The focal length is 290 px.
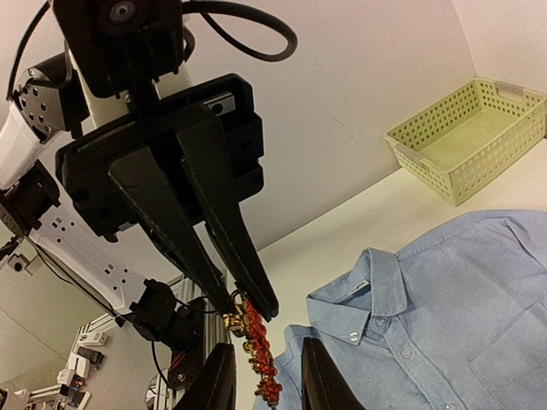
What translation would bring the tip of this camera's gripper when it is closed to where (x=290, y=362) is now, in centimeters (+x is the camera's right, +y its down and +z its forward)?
(3.2, 16.6, 27.5)

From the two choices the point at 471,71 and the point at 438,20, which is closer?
the point at 438,20

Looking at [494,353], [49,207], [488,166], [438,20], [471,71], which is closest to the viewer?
[494,353]

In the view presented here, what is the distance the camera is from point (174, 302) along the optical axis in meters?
0.460

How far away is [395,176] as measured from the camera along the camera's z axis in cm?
56.1

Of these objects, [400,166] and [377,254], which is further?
[400,166]

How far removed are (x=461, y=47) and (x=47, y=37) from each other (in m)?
0.827

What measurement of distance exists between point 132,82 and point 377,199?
527 mm

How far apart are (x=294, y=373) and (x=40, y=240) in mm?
402

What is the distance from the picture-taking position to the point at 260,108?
497 mm

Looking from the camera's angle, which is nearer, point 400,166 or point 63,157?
point 63,157

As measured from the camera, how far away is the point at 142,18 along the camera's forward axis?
0.067 metres

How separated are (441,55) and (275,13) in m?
0.352

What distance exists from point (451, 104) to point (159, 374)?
0.810 meters

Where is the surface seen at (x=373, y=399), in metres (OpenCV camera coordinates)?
(0.117, 0.213, 0.260)

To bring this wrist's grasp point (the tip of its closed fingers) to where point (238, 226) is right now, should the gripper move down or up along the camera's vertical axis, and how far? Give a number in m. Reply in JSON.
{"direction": "up", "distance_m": 0.045}

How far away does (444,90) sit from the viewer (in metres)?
0.517

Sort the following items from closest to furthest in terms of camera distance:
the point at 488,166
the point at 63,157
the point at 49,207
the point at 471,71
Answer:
the point at 63,157
the point at 49,207
the point at 488,166
the point at 471,71

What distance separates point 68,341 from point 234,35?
5.453 feet

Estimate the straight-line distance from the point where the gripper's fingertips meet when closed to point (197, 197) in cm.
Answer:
6.2

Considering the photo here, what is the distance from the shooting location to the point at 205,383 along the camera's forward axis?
0.221ft

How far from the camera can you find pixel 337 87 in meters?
0.494

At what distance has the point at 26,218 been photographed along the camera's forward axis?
1.029 feet

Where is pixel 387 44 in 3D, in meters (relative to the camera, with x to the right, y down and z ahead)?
(0.225, -0.301, 0.463)

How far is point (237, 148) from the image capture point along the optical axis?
0.149 meters

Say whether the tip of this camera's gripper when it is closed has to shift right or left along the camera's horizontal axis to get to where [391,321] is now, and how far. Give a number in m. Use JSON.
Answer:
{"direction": "right", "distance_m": 0.159}

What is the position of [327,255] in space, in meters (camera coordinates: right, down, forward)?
(0.105, 0.088, 0.503)
